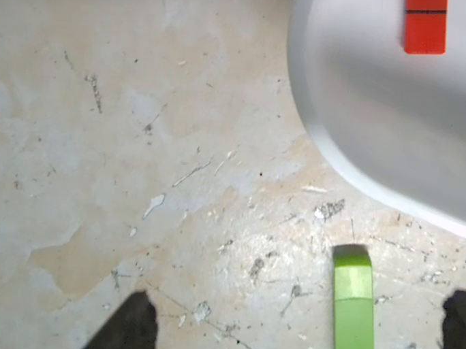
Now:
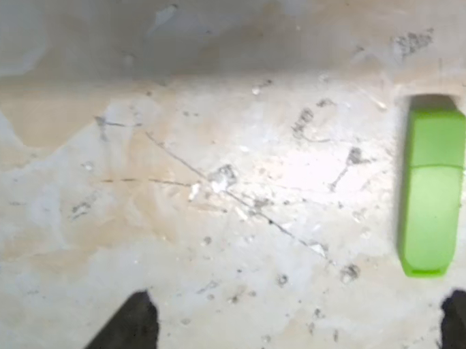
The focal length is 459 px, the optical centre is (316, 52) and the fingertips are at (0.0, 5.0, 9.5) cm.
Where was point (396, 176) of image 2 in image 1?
[328, 305]
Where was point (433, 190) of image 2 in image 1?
[353, 316]
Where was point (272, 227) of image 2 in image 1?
[240, 345]
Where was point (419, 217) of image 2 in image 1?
[345, 336]
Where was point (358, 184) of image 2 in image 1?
[300, 311]
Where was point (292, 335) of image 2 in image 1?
out of view
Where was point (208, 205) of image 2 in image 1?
[192, 330]
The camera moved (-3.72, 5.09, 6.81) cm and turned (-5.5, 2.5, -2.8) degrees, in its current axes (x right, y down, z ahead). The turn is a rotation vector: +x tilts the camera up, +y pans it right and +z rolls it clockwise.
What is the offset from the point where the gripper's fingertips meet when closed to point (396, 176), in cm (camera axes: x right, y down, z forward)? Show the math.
Same point in image 1: (328, 305)
Lens distortion: small
Corrected for the turn = (328, 305) rotated by (5.5, -2.5, 2.8) degrees = (297, 250)
Disparity in x = 297 − 396 = -99 px
Pixels from centre = 297 − 316 = -19 px
Depth = (focal length × move right − pixels from centre × move ahead) ÷ disparity = (459 × (-3.72) − (-19) × 6.81) ÷ (-99) = (-1707.48 − (-129.39)) ÷ (-99) = -1578.09 ÷ (-99) = 15.9 cm
Right of the camera ≈ 2.8 cm
Down from the camera ≈ 4.1 cm
Offset = (right, down, depth) − fingertips = (2.8, 4.1, 15.9) − (0.0, 5.0, 9.5) = (2.8, -0.9, 6.4) cm
Between the fingers? no
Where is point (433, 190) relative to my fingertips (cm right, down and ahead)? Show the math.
Same point in image 1: (353, 316)
Lens distortion: small
Corrected for the turn = (353, 316) rotated by (5.5, -2.5, 2.8) degrees = (320, 261)
Disparity in x = 320 − 433 = -113 px
Pixels from centre = 320 − 316 = 4 px
Depth = (focal length × move right − pixels from centre × move ahead) ÷ disparity = (459 × (-3.72) − 4 × 6.81) ÷ (-113) = (-1707.48 − 27.24) ÷ (-113) = -1734.72 ÷ (-113) = 15.4 cm
Right of the camera ≈ 3.9 cm
Down from the camera ≈ 4.4 cm
Offset = (right, down, depth) − fingertips = (3.9, 4.4, 15.4) − (0.0, 5.0, 9.5) = (3.9, -0.6, 5.9) cm
Between the fingers? no
